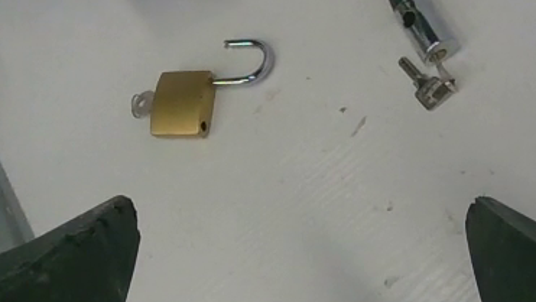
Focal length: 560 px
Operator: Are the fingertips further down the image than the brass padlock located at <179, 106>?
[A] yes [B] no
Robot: A
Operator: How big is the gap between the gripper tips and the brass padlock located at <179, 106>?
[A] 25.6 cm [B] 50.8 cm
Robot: A
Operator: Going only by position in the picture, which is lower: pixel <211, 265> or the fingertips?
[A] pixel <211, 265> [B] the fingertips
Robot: A
